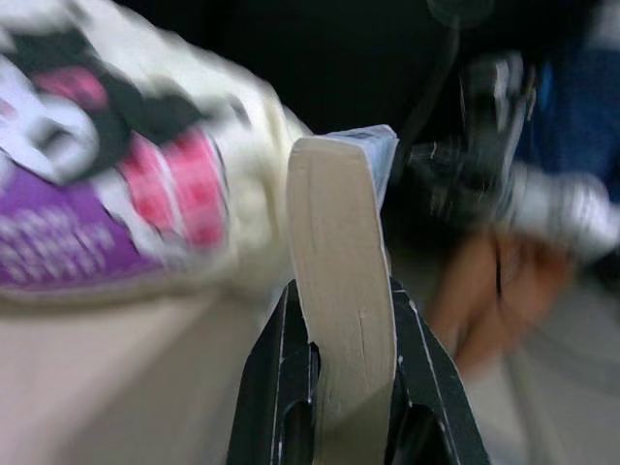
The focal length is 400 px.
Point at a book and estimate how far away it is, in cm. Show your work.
Pixel: (339, 171)
Edges: (299, 295), (390, 295)
Size in the image = 390 - 299 = 91 px
True size ≈ 1.6 cm
Depth = focal length · true size / size in the image = 400 · 1.6 / 91 = 7.0 cm
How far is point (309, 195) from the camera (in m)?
0.07
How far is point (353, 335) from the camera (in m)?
0.07
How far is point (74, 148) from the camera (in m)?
0.22
